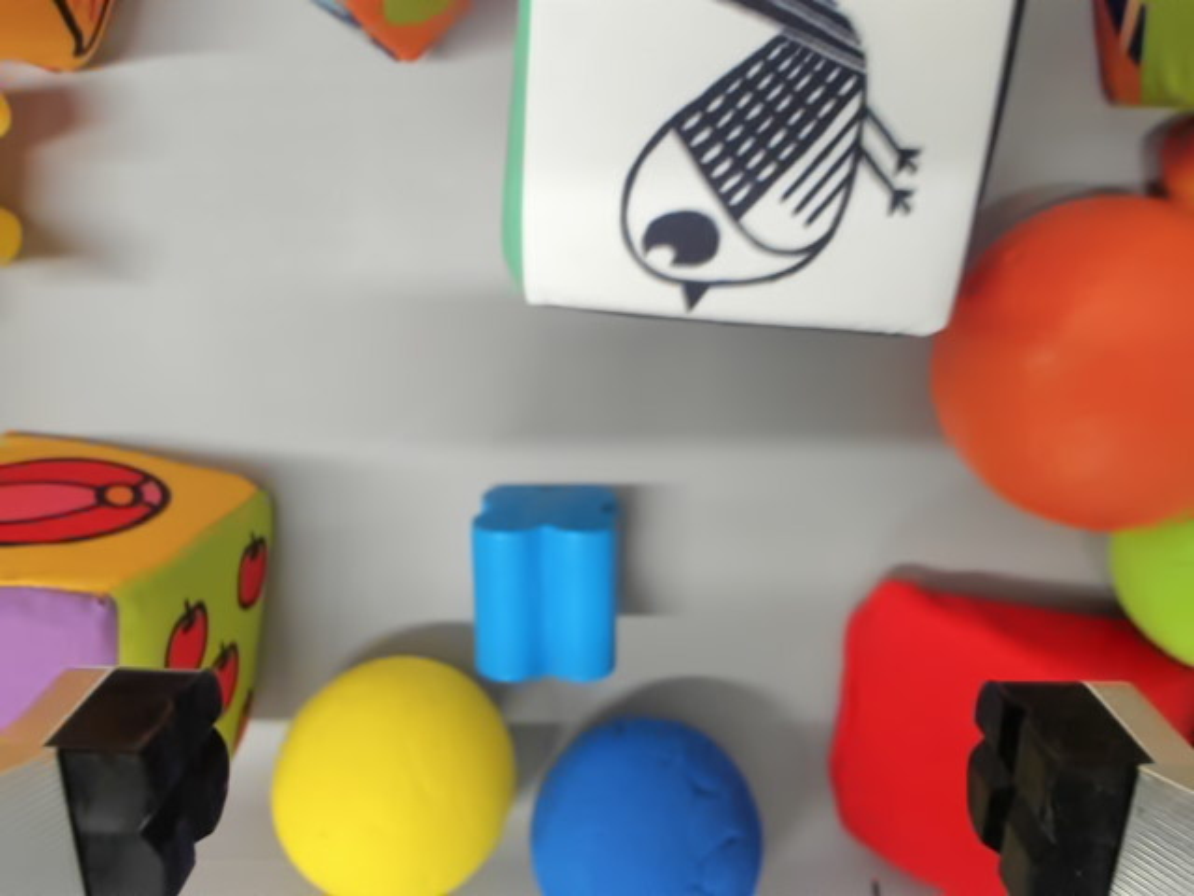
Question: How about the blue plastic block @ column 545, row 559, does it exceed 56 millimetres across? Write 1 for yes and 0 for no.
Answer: 0

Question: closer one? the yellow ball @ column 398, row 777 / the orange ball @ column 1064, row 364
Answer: orange ball

